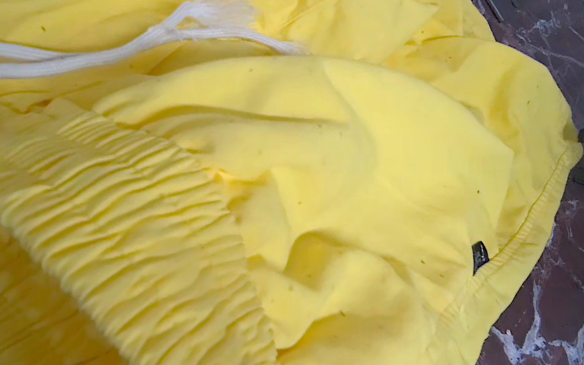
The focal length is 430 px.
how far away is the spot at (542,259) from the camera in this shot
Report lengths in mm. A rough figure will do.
402
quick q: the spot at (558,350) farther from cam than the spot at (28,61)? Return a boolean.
True
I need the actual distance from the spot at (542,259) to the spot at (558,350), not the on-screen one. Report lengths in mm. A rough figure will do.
71
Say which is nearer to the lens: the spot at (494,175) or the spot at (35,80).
spot at (35,80)
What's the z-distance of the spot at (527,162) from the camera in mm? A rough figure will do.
363
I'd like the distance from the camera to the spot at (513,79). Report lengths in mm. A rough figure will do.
364
